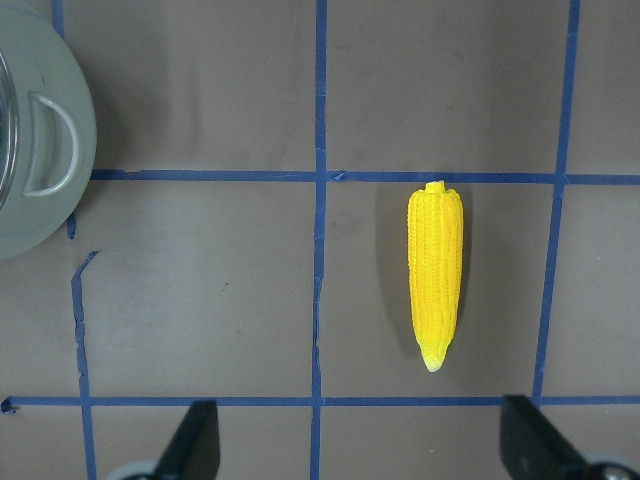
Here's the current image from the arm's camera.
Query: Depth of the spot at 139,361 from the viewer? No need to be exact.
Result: 49 cm
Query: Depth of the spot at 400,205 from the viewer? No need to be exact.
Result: 46 cm
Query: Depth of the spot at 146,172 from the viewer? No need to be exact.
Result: 45 cm
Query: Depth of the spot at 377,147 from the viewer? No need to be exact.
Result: 45 cm
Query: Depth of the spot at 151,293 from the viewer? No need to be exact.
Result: 47 cm
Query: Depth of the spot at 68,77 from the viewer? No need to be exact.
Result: 38 cm
